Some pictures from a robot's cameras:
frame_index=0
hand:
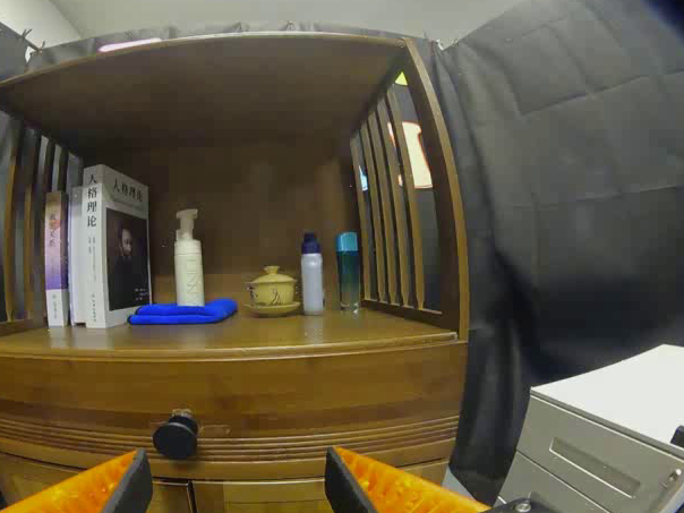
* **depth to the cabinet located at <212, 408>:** 10.9 inches.
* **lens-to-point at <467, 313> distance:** 13.6 inches.
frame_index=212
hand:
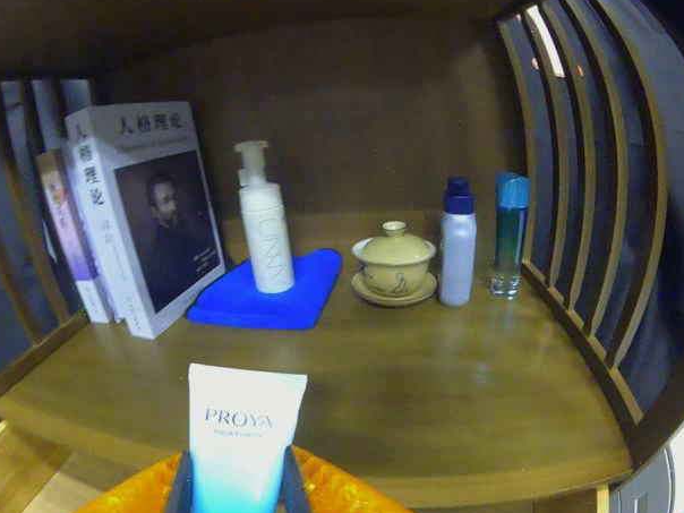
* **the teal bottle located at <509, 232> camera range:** 14.2 inches.
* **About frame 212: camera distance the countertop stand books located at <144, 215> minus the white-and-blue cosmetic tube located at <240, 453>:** 8.1 inches.
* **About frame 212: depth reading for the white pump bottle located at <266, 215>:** 14.3 inches.
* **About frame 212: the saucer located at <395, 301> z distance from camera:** 14.2 inches.
